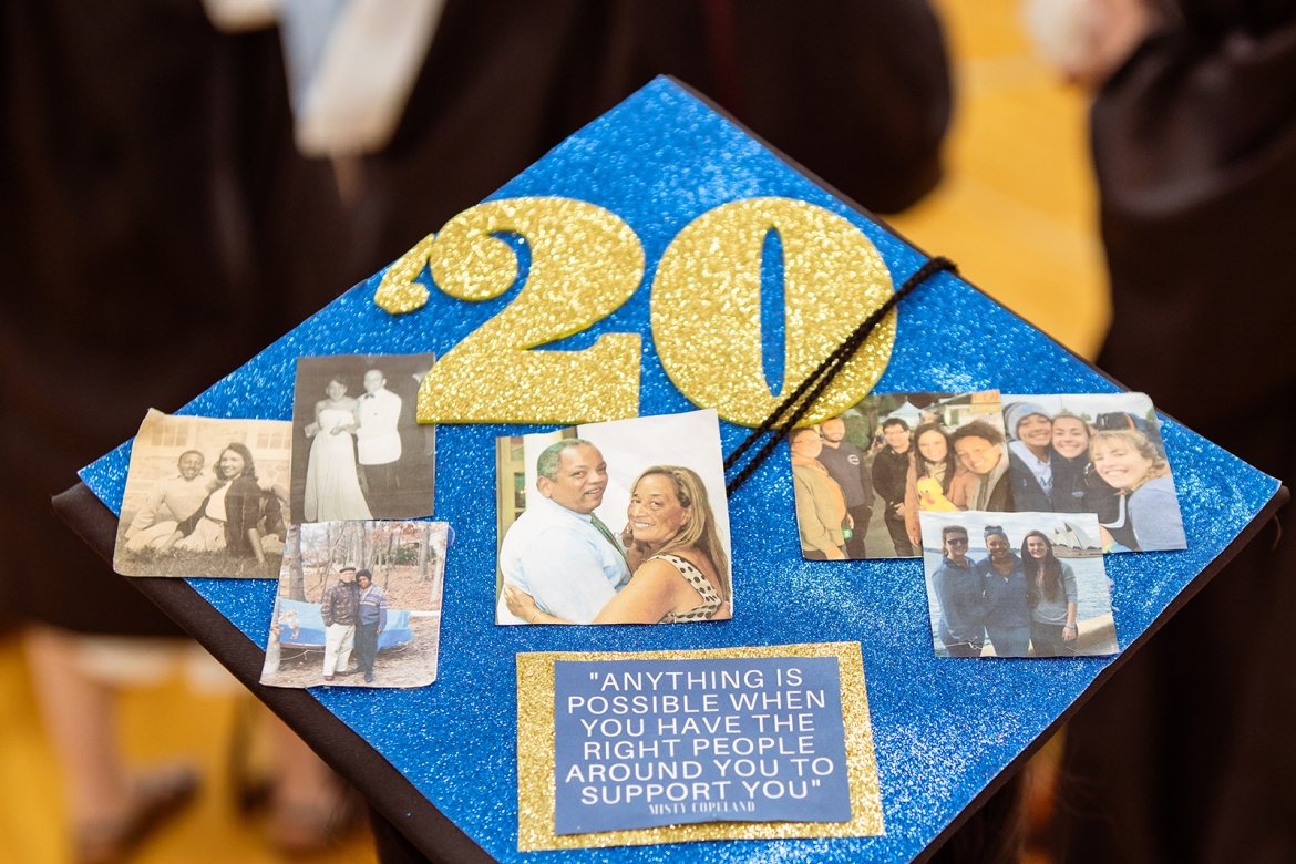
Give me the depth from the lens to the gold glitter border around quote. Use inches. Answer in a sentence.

The camera is 21.6 inches from the gold glitter border around quote.

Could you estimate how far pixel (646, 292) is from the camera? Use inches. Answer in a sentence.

It's about 24.1 inches away.

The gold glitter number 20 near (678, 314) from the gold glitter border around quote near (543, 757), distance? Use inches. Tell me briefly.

Just about 5.5 inches.

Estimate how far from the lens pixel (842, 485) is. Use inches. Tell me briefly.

Close to 22.9 inches.

